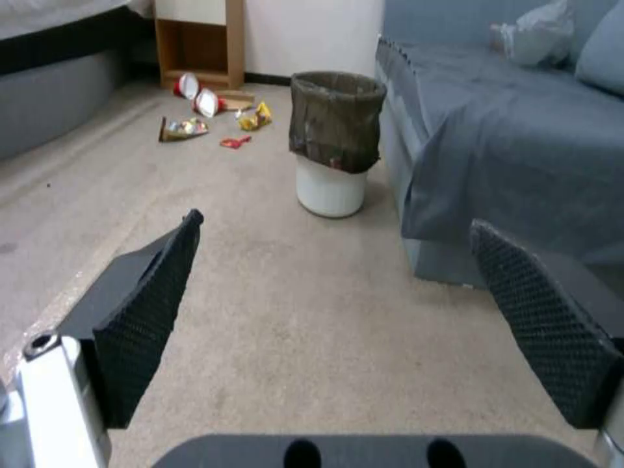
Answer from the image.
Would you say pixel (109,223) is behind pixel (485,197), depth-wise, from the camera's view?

Yep.

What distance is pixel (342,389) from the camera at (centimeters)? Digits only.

49.1

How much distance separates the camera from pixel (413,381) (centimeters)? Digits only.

51.1

